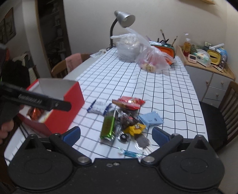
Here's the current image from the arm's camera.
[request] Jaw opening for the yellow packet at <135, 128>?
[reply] 3.0 centimeters.
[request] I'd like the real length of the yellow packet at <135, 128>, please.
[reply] 6.9 centimeters.
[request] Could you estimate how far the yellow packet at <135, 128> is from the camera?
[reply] 31.6 centimeters.
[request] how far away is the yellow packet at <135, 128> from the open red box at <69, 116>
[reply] 22.8 centimeters.
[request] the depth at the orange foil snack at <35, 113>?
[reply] 36.9 centimeters.
